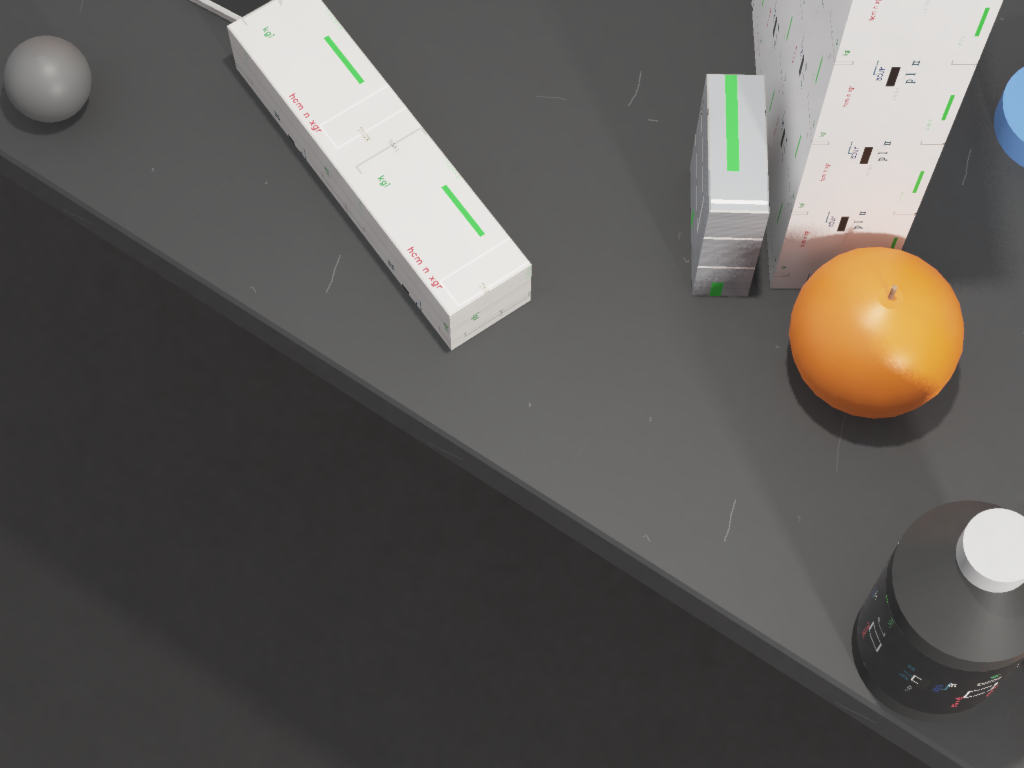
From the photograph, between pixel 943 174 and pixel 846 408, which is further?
pixel 943 174

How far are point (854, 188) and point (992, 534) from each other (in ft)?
0.60

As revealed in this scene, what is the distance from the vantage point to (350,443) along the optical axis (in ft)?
5.26

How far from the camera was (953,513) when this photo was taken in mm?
792

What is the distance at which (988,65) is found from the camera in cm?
100.6

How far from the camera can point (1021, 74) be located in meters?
0.98

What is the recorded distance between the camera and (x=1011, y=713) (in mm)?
870

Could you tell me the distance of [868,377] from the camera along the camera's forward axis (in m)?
0.87

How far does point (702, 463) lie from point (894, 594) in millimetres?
151

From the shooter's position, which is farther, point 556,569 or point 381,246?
point 556,569

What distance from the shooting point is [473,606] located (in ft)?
5.08

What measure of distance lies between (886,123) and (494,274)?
7.89 inches

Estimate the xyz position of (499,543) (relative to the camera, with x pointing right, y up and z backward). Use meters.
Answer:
(-0.010, -0.128, -1.571)

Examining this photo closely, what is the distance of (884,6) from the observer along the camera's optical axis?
0.73 meters

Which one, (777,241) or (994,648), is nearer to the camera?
(994,648)

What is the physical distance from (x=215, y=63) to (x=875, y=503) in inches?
15.81

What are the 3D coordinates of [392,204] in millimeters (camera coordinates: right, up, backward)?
(-57, 85, -927)
